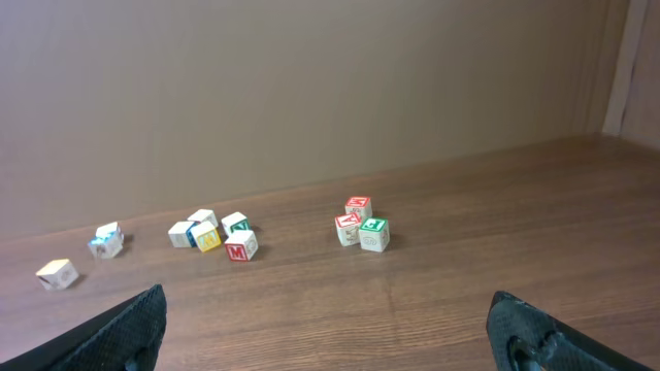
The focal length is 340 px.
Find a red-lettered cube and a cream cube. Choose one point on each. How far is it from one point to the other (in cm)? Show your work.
Red-lettered cube: at (358, 204), depth ≈ 48.0 cm
Cream cube: at (58, 274), depth ≈ 46.2 cm
Difference in the image plane ≈ 43.2 cm
Depth difference = 48.0 - 46.2 = 1.8 cm
Distance = sqrt(difference in the image plane^2 + depth difference^2) = sqrt(43.2^2 + 1.8^2) = 43.2 cm
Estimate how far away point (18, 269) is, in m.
0.544
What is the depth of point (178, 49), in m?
0.537
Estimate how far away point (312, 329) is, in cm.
32.8
